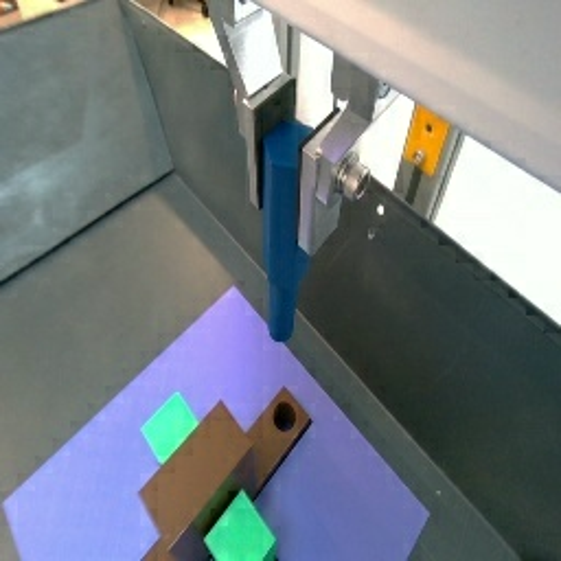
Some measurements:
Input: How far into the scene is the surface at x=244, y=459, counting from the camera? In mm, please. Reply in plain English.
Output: Roughly 201mm from the viewpoint.
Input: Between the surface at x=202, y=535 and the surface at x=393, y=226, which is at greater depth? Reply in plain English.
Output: My answer is the surface at x=393, y=226.
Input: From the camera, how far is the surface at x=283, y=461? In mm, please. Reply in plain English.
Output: About 273mm from the camera.
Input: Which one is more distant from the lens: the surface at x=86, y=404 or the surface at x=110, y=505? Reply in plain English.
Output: That would be the surface at x=86, y=404.
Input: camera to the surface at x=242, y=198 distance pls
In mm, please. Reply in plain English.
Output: It's about 423mm away.
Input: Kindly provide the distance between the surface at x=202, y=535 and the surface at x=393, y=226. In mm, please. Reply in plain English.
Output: Roughly 231mm in a straight line.
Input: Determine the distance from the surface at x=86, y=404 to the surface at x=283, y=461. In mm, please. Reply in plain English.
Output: That's roughly 216mm.
